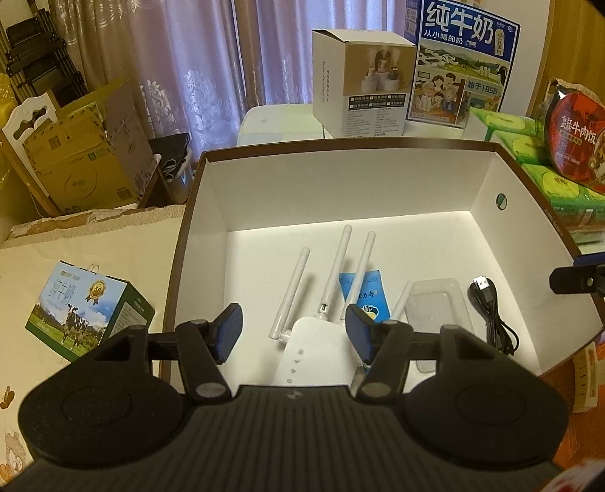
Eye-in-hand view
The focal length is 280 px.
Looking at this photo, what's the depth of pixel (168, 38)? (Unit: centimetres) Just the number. 101
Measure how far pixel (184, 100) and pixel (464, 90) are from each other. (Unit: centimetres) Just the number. 136
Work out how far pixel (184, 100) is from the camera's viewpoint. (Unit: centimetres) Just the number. 131
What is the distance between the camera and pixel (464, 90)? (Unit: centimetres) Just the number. 44
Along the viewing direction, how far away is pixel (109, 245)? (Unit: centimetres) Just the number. 71
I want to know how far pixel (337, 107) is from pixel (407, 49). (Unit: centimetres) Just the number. 15
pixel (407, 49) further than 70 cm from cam No.
